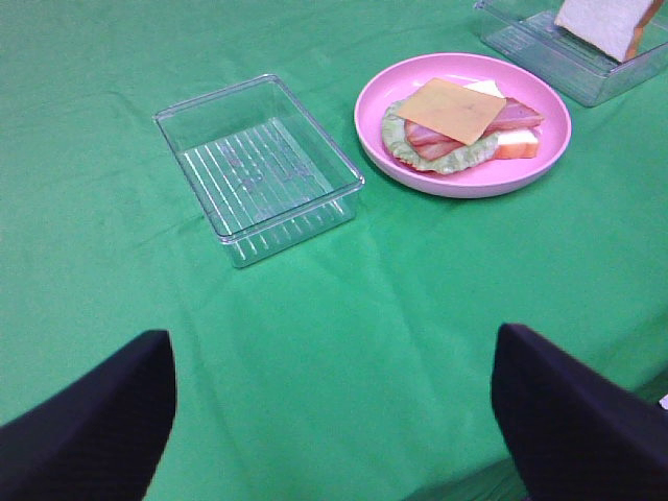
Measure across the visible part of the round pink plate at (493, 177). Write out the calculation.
Real size ~ 20.6 cm
Edge pixels: (356, 125), (570, 125)
Size in pixels = 570 - 356 = 214 px
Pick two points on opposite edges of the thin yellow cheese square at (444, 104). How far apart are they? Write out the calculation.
Real size ~ 7.9 cm
Edge pixels: (415, 92), (488, 123)
Size in pixels = sqrt((488 - 415)**2 + (123 - 92)**2) = 79 px
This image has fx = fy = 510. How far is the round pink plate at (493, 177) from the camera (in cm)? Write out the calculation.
Distance from the camera = focal length * real size / size in pixels = 510 * 20.6 / 214 = 49.1 cm
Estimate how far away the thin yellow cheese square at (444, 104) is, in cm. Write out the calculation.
Distance from the camera = focal length * real size / size in pixels = 510 * 7.9 / 79 = 51.0 cm
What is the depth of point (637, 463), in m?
0.069
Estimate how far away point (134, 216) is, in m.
0.483
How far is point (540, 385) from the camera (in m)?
0.098
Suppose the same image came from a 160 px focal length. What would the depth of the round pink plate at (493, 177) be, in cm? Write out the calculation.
Distance from the camera = focal length * real size / size in pixels = 160 * 20.6 / 214 = 15.4 cm
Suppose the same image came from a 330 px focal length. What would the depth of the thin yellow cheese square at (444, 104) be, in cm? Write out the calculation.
Distance from the camera = focal length * real size / size in pixels = 330 * 7.9 / 79 = 33.0 cm
